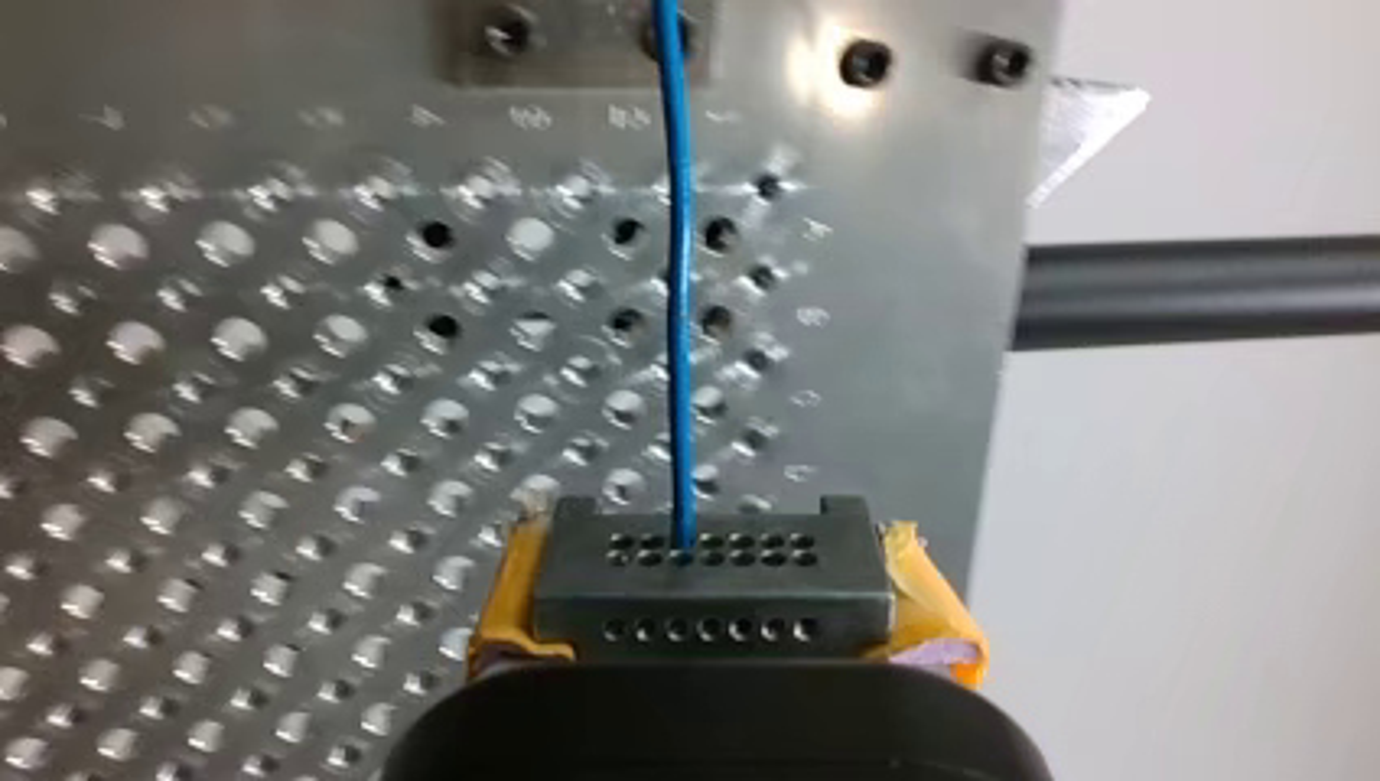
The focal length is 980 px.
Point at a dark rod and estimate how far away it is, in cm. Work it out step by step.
Location: (1257, 287)
Endpoints: (1195, 242), (1200, 339)
Apparent size = sqrt((1200 - 1195)**2 + (339 - 242)**2) = 97 px
True size ~ 2.7 cm
Distance = focal length * true size / apparent size = 980 * 2.7 / 97 = 27.3 cm
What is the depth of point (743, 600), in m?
0.108
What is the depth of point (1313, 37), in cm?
25.9
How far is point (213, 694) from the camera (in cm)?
23.3
